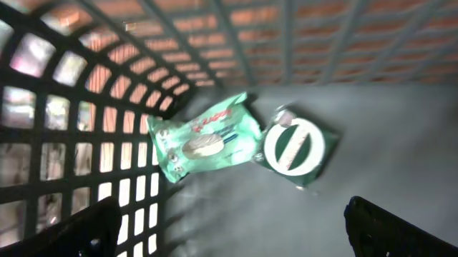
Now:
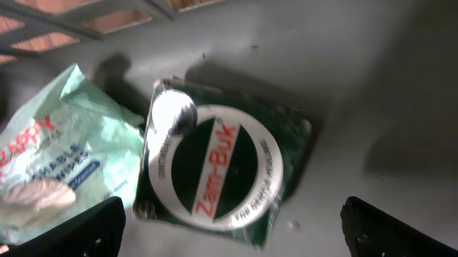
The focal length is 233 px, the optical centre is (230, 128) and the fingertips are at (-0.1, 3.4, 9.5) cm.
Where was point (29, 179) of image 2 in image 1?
[212, 133]
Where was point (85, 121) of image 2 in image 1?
[238, 116]
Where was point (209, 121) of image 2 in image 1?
[295, 125]
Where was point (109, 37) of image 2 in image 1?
[256, 86]
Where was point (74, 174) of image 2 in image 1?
[227, 137]
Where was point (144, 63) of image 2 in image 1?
[264, 99]
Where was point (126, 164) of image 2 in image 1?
[245, 141]
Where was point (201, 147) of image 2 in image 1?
[289, 135]
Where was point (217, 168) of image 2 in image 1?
[295, 145]
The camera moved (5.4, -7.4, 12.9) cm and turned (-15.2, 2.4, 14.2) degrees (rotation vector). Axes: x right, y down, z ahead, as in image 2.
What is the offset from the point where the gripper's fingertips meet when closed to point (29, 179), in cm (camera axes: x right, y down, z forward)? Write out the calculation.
Same point in image 1: (212, 133)
Lens distortion: small
Without the rotation = (212, 133) rotated by (15.2, -2.4, -14.2) degrees = (196, 76)
Parallax in x = 196 - 29 = 167 px
Pixels from centre = 196 - 230 = -34 px
Depth = (focal length * move right - pixels from centre * move ahead) / parallax = (233 * 5.4 - (-34) * 12.9) / 167 = (1258.2 - (-438.6)) / 167 = 1696.8 / 167 = 10.2 cm
Right of the camera = (x - centre x) * depth / focal length = (29 - 230) * 10.2 / 233 = -8.8 cm
Down from the camera = (y - centre y) * depth / focal length = (179 - 128) * 10.2 / 233 = 2.2 cm
Offset = (right, down, depth) - fingertips = (-8.8, 2.2, 10.2) - (-0.1, 3.4, 9.5) = (-8.7, -1.2, 0.7) cm
If I closed now, would that point be between the fingertips? no
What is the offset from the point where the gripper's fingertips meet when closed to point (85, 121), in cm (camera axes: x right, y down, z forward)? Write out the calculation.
Same point in image 1: (238, 116)
Lens distortion: small
Without the rotation = (238, 116) rotated by (15.2, -2.4, -14.2) degrees = (217, 52)
Parallax in x = 217 - 85 = 132 px
Pixels from centre = 217 - 230 = -13 px
Depth = (focal length * move right - pixels from centre * move ahead) / parallax = (233 * 5.4 - (-13) * 12.9) / 132 = (1258.2 - (-167.7)) / 132 = 1425.9 / 132 = 10.8 cm
Right of the camera = (x - centre x) * depth / focal length = (85 - 230) * 10.8 / 233 = -6.7 cm
Down from the camera = (y - centre y) * depth / focal length = (121 - 128) * 10.8 / 233 = -0.3 cm
Offset = (right, down, depth) - fingertips = (-6.7, -0.3, 10.8) - (-0.1, 3.4, 9.5) = (-6.6, -3.7, 1.3) cm
If I closed now, would that point be between the fingertips? no
